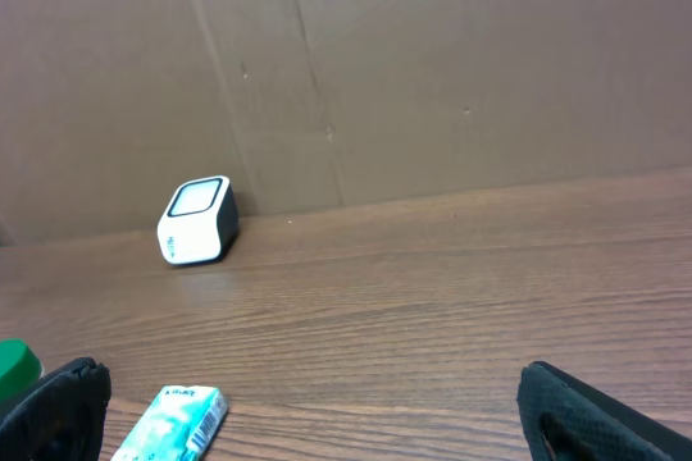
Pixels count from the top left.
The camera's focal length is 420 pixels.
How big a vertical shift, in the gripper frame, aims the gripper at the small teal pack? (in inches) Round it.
Approximately 7 in down.

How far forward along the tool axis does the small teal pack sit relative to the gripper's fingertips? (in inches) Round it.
5 in forward.

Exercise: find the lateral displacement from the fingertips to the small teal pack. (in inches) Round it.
That's 4 in left.

